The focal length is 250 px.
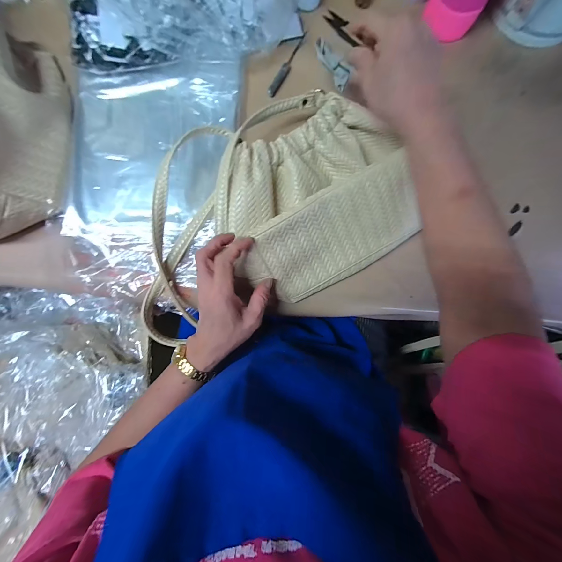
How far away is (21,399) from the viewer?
46.4 centimetres

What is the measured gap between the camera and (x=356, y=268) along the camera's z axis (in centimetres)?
35.7

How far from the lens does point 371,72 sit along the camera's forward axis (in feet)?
0.874

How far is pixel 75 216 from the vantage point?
1.180ft

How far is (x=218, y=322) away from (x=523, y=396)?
0.887ft

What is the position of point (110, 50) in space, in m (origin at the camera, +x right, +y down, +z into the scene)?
(-0.242, -0.327, 0.354)

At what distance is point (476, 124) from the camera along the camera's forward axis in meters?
0.387

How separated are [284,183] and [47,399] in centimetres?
59.8

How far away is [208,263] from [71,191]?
26.2 centimetres

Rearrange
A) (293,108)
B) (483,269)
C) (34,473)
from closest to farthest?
(483,269) < (293,108) < (34,473)

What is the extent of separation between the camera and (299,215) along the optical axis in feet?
1.004

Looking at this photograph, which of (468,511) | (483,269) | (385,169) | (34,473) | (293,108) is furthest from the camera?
(34,473)

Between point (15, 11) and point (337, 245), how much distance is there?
654mm

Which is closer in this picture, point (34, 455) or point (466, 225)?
point (466, 225)

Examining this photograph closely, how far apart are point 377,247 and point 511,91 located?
34.3 centimetres

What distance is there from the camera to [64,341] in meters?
0.510

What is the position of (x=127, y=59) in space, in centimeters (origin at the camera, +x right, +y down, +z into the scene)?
(-22.3, -32.1, 36.1)

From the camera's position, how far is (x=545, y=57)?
409 mm

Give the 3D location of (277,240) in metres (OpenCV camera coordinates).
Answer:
(-0.005, -0.051, 0.313)

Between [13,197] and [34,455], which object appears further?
[34,455]

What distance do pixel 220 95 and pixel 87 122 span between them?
204 mm

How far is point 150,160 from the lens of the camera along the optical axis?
379mm

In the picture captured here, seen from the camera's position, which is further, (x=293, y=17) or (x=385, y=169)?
(x=293, y=17)
